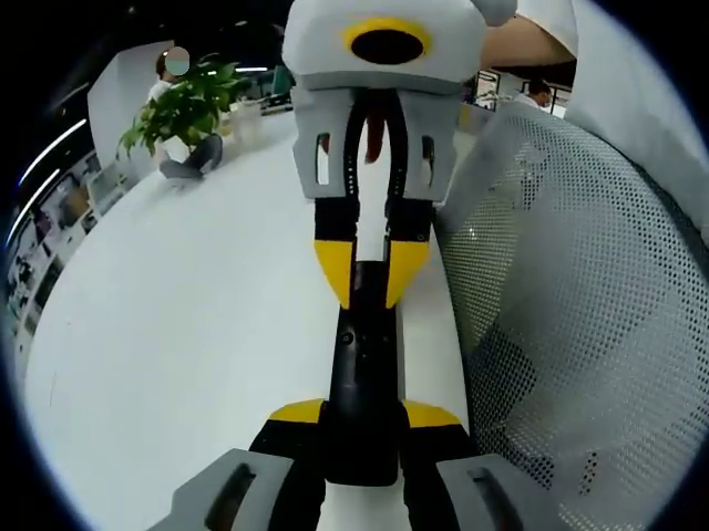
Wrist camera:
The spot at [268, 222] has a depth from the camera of 25 centimeters.
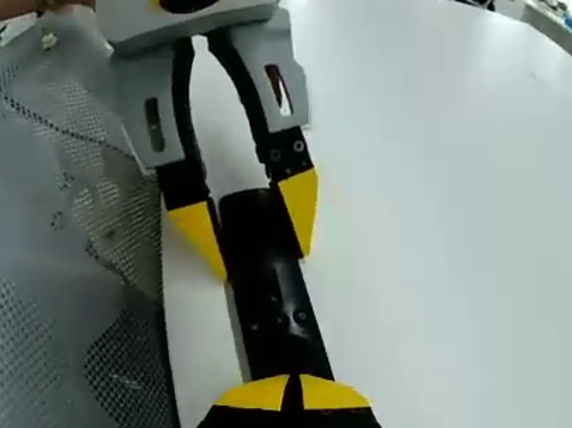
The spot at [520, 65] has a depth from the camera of 36 centimeters.
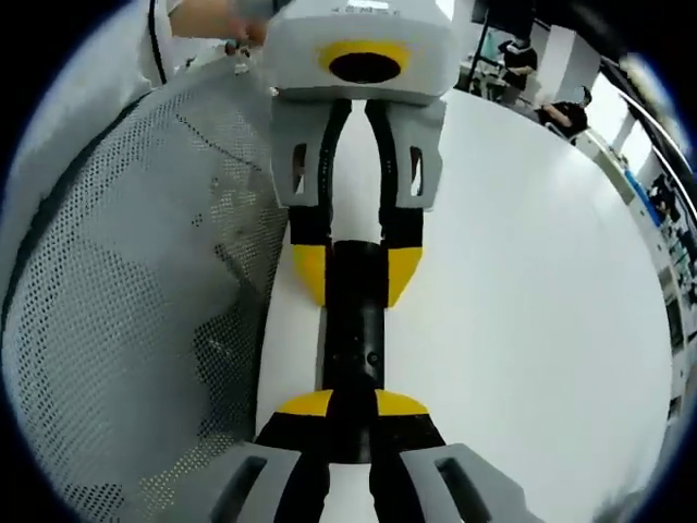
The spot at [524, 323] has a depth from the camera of 15 centimeters.
